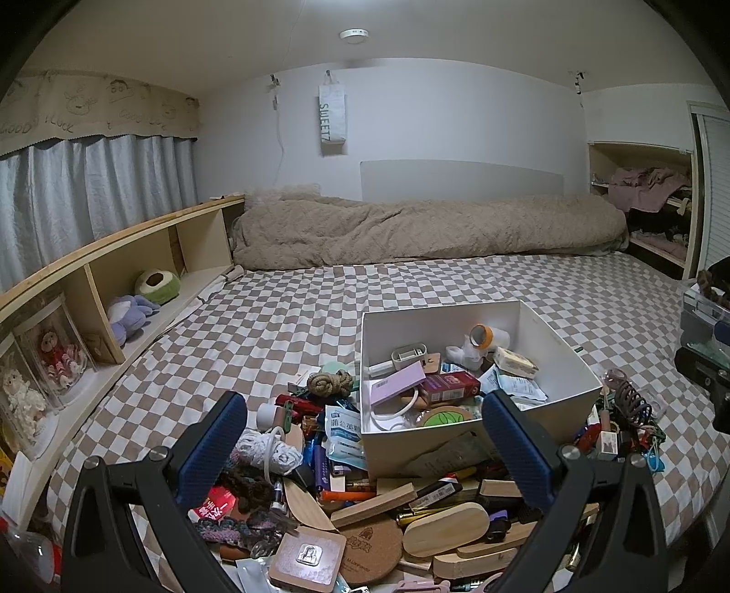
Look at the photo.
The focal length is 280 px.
Which has more distance from the camera: the spot at pixel (x=249, y=482) or the spot at pixel (x=277, y=207)?

The spot at pixel (x=277, y=207).

Tell me the distance from the camera to the spot at pixel (x=484, y=163).

46.6 in.

What's the depth to the spot at pixel (x=401, y=210)?

45.0 in.

In the actual world, the spot at pixel (x=420, y=218) is how far from the spot at pixel (x=484, y=163)?

20.9 in.

How far off is the spot at pixel (x=416, y=114) from whoever took this picture?

42.9 in.

What's the distance from my viewpoint to the spot at pixel (x=383, y=146)?

46.1 in.

Range to the spot at pixel (x=420, y=218)?

43.6 in.

